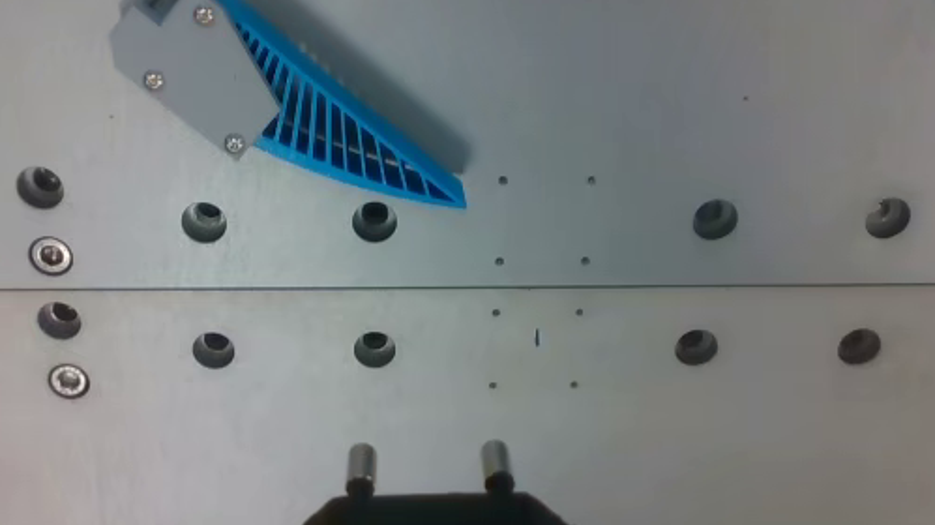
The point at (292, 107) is 0.7 in above the tabletop.
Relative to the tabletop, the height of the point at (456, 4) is 0.0 in.
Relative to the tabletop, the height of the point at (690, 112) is 0.0 in.
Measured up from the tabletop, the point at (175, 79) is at 1.6 in.
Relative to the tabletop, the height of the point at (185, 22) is 1.6 in.
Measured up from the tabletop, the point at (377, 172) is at 0.9 in.
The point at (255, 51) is 1.1 in above the tabletop.
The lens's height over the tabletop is 17.0 in.
